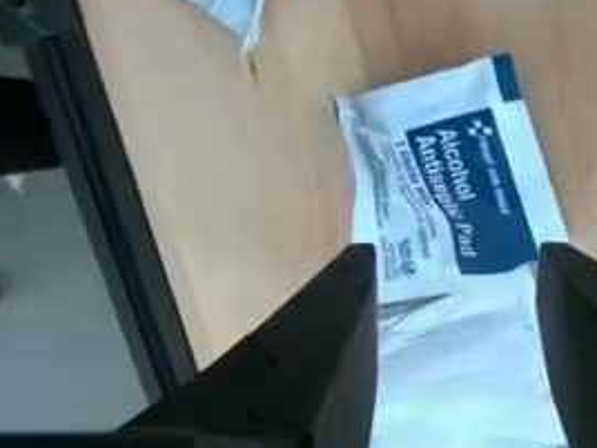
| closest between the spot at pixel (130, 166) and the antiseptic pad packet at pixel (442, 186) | antiseptic pad packet at pixel (442, 186) |
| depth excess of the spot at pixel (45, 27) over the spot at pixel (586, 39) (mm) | 50 |
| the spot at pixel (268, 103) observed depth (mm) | 172 |
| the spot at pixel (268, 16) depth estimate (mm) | 164 |
